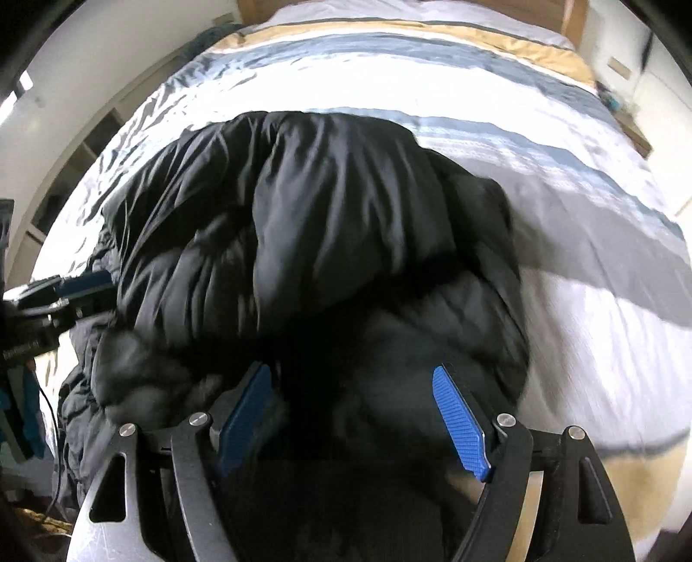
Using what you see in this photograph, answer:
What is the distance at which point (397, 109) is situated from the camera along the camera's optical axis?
0.353m

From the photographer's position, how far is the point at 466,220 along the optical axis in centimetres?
17.2

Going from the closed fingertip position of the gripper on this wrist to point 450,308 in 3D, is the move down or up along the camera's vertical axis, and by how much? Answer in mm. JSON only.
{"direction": "up", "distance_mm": 29}

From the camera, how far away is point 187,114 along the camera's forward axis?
46.1 centimetres

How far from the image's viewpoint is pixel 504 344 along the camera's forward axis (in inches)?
5.85

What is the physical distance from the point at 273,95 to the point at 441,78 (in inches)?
13.79

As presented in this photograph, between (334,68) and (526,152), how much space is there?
0.452 meters

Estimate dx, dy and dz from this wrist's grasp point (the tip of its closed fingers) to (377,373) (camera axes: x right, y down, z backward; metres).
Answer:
(0.013, 0.008, -0.014)

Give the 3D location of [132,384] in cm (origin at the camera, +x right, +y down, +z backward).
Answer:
(-13.2, 5.4, -11.3)

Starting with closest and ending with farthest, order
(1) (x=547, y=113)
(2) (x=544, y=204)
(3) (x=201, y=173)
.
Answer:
1. (3) (x=201, y=173)
2. (2) (x=544, y=204)
3. (1) (x=547, y=113)

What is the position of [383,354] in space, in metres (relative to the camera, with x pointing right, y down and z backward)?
(0.017, 0.033, -0.144)

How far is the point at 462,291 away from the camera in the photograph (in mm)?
147

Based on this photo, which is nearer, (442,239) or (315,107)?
(442,239)

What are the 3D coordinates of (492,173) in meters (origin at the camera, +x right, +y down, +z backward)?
(0.179, -0.154, -0.280)

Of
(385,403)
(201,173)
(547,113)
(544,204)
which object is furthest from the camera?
(547,113)

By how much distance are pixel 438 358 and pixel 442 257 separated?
0.060 metres

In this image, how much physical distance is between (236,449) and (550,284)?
0.292m

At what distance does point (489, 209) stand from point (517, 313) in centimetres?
8.3

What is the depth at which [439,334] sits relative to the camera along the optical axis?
0.144 meters

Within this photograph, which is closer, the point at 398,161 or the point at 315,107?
the point at 398,161

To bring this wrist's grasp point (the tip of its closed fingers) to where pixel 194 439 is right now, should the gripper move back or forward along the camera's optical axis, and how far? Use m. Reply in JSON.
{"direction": "back", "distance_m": 0.072}

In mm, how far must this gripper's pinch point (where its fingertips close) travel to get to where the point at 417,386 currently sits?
40

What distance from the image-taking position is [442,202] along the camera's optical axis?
15.8 centimetres

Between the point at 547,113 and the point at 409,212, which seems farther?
the point at 547,113

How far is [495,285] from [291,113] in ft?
0.664

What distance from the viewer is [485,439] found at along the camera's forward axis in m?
0.062

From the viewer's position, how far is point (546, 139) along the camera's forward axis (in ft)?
1.001
